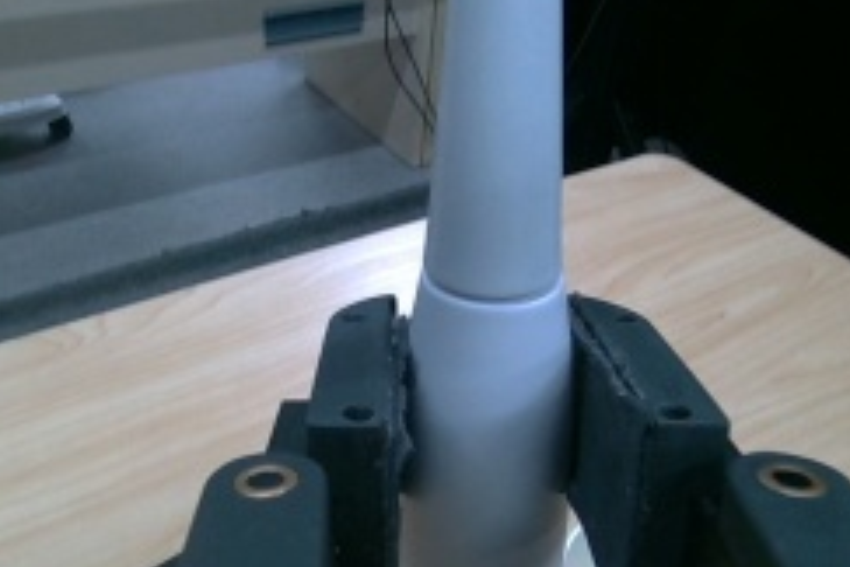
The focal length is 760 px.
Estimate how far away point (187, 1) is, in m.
1.303
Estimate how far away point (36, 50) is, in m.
1.233
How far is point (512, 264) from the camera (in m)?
0.088
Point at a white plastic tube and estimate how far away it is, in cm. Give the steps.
Pixel: (491, 344)
Endpoints: (416, 316), (566, 320)
Span in the image = √((566 - 416)² + (320 - 316)²) = 150 px
Actual span ≈ 1.8 cm
Distance = focal length · actual span / span in the image = 760 · 1.8 / 150 = 9.1 cm
